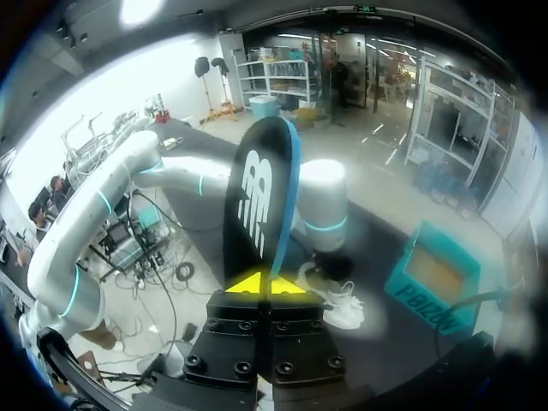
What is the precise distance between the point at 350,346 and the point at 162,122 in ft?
13.424

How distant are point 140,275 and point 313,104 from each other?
12.775ft

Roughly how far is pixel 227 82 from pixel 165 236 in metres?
4.344

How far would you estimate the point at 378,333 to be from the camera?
41.2cm

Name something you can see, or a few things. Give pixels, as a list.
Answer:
- insole [262,197]

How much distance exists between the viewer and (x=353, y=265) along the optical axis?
61.5 centimetres

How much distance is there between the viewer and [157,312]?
1200 mm

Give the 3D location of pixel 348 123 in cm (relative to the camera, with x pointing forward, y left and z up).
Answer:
(339.3, -177.5, 184.7)

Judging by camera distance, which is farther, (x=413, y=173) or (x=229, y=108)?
(x=229, y=108)

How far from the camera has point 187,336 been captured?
1062 millimetres

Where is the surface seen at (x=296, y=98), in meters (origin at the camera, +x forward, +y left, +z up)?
(3.289, -0.599, 2.290)

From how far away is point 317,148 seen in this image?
2.749m

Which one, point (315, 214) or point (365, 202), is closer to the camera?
point (315, 214)

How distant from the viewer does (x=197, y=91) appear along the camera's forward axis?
361.8cm

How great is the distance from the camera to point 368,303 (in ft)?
1.637

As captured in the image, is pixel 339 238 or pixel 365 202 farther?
pixel 365 202

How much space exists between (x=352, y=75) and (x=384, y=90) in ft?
4.674

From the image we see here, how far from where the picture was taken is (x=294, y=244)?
707mm
